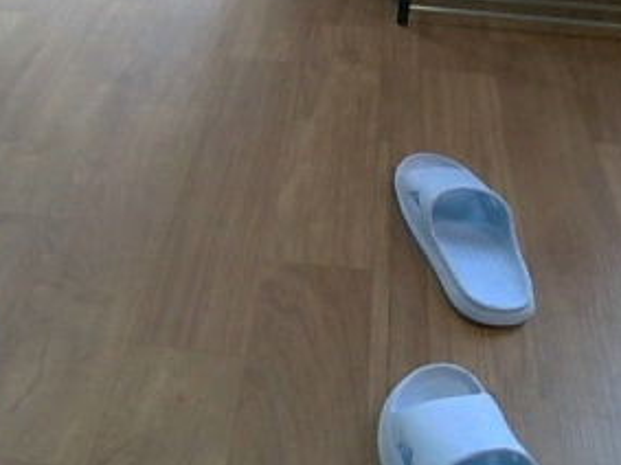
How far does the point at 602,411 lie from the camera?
2.487ft

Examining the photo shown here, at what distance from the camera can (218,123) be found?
1061 mm

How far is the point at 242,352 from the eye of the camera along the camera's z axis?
78.4 centimetres

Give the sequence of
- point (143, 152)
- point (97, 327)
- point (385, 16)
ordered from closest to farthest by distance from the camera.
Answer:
point (97, 327)
point (143, 152)
point (385, 16)

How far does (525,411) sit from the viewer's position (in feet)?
2.485

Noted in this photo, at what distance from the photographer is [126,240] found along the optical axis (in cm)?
89.1

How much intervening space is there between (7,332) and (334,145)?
1.426 feet

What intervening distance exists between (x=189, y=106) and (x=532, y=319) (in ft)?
1.643

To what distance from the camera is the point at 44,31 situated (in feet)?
4.091

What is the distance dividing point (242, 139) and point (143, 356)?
1.136 feet

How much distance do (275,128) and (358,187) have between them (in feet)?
0.499

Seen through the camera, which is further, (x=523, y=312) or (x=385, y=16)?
(x=385, y=16)

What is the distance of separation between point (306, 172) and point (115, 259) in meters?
0.243

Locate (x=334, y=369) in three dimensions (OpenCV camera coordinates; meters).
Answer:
(0.019, 0.116, 0.775)

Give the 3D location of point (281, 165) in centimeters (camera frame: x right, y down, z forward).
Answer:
(-3.3, -7.8, 99.8)

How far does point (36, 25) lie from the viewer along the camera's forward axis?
125.9cm

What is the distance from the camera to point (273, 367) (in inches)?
30.45

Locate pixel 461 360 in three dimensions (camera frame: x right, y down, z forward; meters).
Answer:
(0.130, 0.109, 0.788)

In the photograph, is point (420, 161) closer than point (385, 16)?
Yes

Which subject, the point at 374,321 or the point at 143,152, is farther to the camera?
the point at 143,152

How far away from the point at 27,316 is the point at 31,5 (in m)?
0.689

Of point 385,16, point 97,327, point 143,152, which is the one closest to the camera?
point 97,327

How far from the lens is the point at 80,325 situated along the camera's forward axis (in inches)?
31.44
